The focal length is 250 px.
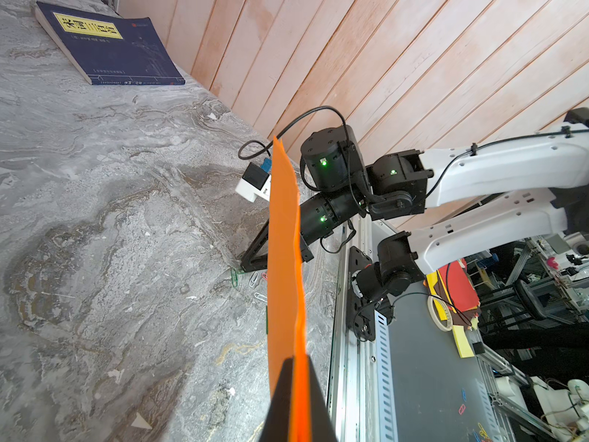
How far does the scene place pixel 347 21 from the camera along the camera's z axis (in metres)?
0.509

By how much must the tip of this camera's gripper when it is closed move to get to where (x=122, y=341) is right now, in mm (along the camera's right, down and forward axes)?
(-178, 63, 160)

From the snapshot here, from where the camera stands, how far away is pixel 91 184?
0.317m

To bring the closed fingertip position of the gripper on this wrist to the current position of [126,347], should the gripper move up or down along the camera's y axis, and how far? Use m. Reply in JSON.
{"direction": "down", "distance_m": 0.069}

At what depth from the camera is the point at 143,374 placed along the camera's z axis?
0.249m

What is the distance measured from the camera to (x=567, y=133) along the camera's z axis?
0.969 feet

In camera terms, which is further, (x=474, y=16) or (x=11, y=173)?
(x=474, y=16)

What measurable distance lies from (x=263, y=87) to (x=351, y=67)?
0.210 m

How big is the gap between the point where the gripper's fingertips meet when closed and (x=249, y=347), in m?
0.261

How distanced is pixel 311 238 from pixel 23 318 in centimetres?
30.1

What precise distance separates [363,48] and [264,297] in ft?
1.686

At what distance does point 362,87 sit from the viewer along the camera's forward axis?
0.573 meters

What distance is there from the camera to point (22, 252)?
0.245 m

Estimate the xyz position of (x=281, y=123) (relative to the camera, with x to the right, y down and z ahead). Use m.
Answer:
(-0.033, -0.236, 0.651)

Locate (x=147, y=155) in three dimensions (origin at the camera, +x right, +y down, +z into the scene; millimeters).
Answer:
(-227, -95, 388)

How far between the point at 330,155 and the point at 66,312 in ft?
1.027

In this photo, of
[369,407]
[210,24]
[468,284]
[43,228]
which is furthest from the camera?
[468,284]

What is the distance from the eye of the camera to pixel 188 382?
0.876 feet

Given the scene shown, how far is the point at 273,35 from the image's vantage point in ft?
1.793

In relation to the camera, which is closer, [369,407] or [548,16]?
[369,407]

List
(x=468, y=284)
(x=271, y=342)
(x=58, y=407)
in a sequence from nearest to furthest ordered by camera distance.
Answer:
(x=271, y=342)
(x=58, y=407)
(x=468, y=284)

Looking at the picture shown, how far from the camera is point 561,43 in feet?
1.527

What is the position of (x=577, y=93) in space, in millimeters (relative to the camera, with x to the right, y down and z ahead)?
(575, -243, 502)

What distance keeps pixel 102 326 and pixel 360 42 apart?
2.047ft

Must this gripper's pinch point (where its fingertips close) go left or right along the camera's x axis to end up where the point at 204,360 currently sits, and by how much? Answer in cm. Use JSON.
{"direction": "left", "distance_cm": 10.6}

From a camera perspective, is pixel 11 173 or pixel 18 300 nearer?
pixel 18 300

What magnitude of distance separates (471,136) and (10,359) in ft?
2.668
